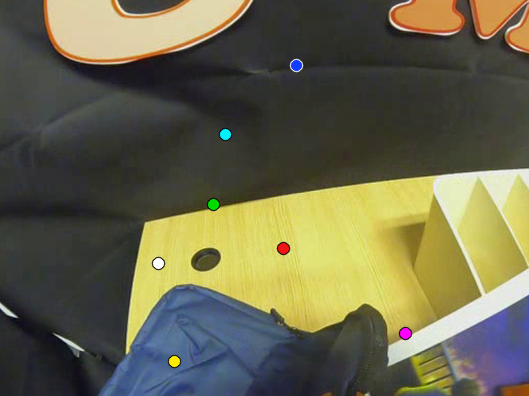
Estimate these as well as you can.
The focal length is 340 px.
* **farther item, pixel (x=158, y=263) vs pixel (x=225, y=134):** pixel (x=158, y=263)
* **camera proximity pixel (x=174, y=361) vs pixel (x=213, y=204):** pixel (x=174, y=361)
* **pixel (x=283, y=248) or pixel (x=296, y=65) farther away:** pixel (x=283, y=248)
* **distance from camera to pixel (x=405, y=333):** 42.3 centimetres
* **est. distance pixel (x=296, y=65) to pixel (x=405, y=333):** 48.5 centimetres
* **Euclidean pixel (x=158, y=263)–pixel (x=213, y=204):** 17.9 centimetres
